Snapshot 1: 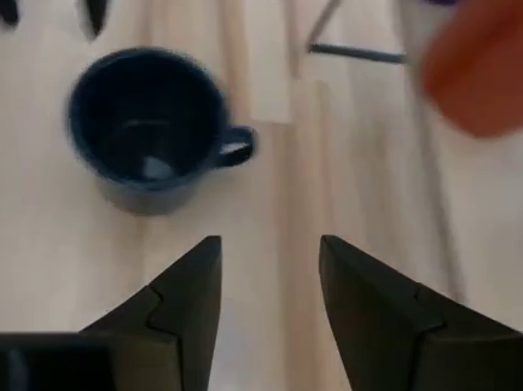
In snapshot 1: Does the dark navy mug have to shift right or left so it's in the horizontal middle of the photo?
right
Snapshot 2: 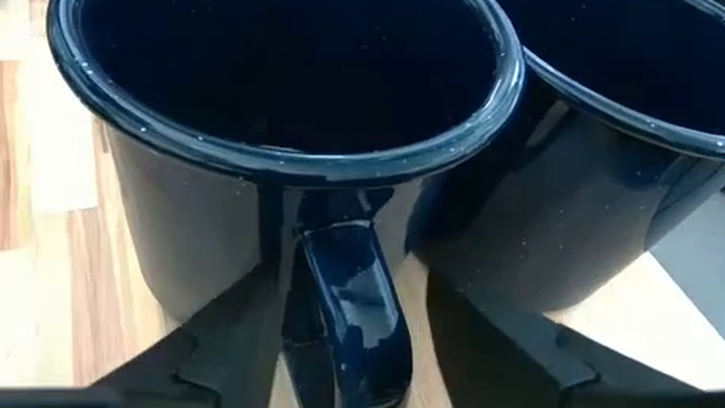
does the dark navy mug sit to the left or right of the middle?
right
